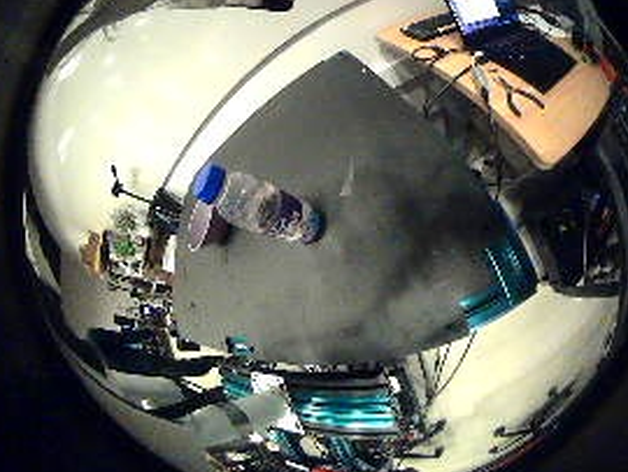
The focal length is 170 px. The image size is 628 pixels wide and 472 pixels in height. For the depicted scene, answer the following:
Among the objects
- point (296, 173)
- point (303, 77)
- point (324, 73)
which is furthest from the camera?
point (303, 77)

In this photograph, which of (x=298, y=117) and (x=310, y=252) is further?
(x=298, y=117)

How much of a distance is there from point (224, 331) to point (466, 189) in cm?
57.1

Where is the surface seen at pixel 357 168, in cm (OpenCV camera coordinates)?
(7.5, -11.5, 28.6)

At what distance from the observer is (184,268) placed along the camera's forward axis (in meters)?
0.672

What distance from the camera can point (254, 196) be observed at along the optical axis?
187 mm

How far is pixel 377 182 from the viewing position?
10.15 inches

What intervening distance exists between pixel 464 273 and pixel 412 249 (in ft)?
0.235

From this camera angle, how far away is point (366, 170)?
0.898 feet

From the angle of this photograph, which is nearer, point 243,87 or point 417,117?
point 417,117

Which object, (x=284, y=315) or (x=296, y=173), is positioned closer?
(x=284, y=315)

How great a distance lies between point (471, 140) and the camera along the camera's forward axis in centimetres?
62.7

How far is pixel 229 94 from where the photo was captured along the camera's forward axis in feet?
1.922

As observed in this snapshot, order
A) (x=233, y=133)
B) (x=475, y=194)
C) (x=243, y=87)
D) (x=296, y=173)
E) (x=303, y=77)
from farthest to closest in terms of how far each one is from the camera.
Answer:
1. (x=233, y=133)
2. (x=243, y=87)
3. (x=303, y=77)
4. (x=296, y=173)
5. (x=475, y=194)

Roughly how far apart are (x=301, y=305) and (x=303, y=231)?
0.129 metres

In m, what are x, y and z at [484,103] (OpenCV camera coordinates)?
(0.298, -0.211, 0.157)

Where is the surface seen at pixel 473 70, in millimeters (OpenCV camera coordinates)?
(310, -301, 151)

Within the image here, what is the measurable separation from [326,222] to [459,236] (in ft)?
0.660

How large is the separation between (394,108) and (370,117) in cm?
5.1

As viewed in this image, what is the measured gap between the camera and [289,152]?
0.417 m

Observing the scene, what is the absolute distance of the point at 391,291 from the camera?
8.65 inches

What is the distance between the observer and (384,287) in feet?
0.743

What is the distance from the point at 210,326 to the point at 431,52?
0.952 meters
